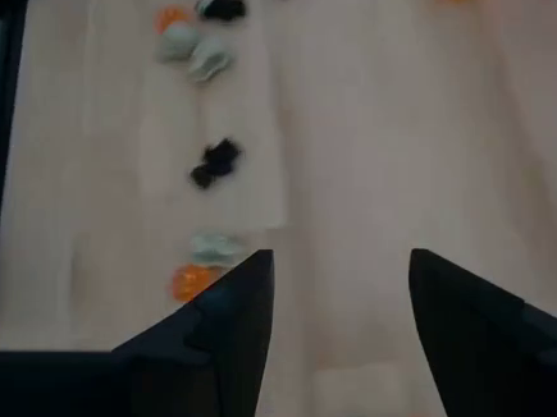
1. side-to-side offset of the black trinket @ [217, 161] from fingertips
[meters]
Around 0.061 meters to the left.
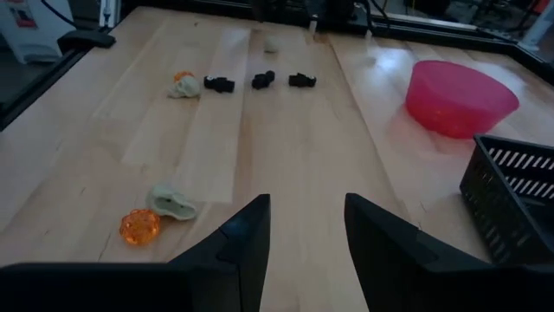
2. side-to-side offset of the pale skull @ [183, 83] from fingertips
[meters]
Around 0.113 meters to the left.
